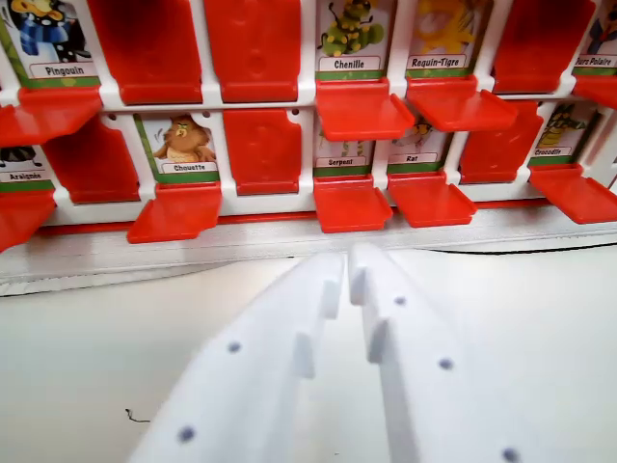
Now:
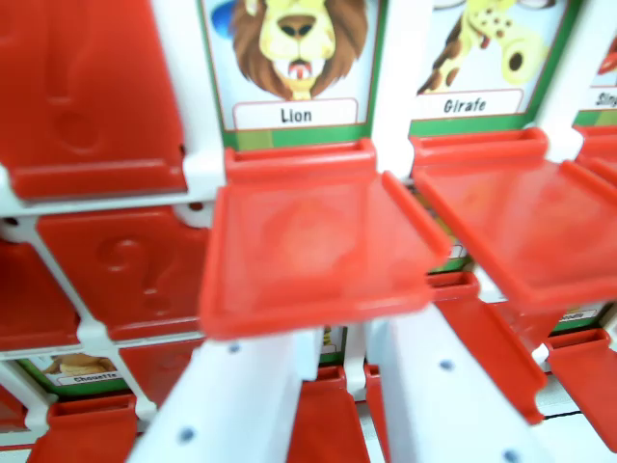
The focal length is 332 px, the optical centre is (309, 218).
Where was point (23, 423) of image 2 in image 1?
[137, 192]
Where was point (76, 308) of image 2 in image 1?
[199, 68]
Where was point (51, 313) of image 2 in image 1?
[186, 65]
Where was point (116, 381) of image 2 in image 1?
[202, 173]
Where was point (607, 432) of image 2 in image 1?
[576, 212]
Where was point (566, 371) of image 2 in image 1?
[544, 182]
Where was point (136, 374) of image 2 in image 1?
[229, 142]
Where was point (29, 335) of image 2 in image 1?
[167, 84]
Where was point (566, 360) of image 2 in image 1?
[545, 177]
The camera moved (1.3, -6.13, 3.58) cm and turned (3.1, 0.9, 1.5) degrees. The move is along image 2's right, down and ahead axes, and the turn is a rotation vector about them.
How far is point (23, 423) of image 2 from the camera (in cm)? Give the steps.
In image 1: (137, 192)
Lens distortion: small
Without the rotation = (137, 192) rotated by (-3.1, -0.9, -1.5) degrees = (130, 214)
Shift in y = 214 - 423 = -209 px
Pixels from centre = 214 - 218 = -4 px
Depth = (focal length × move down - pixels from centre × move ahead) / shift = (332 × (-6.13) - (-4) × 3.58) / (-209) = (-2035.16 - (-14.32)) / (-209) = -2020.84 / (-209) = 9.7 cm
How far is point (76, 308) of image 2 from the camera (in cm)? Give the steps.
In image 1: (199, 68)
Lens distortion: small
Without the rotation = (199, 68) rotated by (-3.1, -0.9, -1.5) degrees = (192, 91)
Shift in y = 91 - 308 = -217 px
Pixels from centre = 91 - 218 = -127 px
Depth = (focal length × move down - pixels from centre × move ahead) / shift = (332 × (-6.13) - (-127) × 3.58) / (-217) = (-2035.16 - (-454.66)) / (-217) = -1580.5 / (-217) = 7.3 cm
